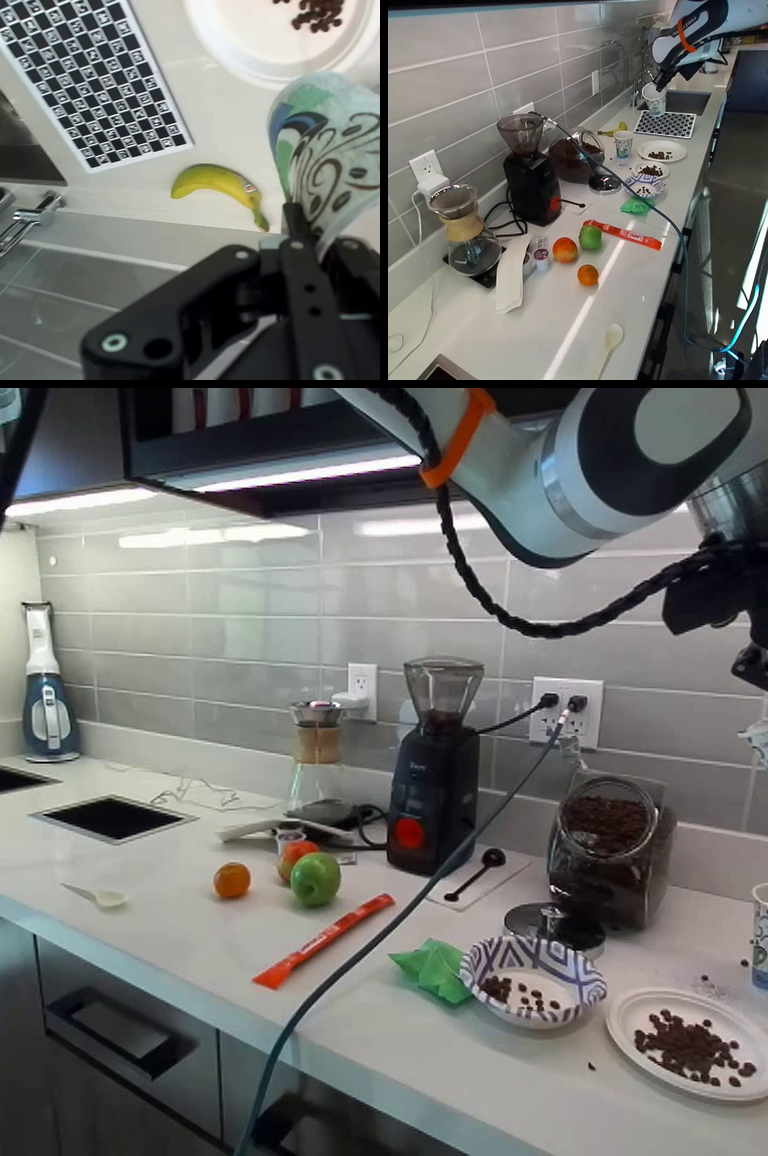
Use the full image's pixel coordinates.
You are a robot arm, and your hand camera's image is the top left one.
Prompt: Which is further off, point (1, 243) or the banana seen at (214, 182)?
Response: point (1, 243)

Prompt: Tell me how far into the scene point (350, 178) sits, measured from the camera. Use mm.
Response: 125mm

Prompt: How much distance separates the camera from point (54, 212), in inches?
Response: 39.1in

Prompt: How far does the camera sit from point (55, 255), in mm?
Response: 918mm

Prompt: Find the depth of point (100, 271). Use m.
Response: 0.816m

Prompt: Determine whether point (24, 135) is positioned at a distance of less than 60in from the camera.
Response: yes

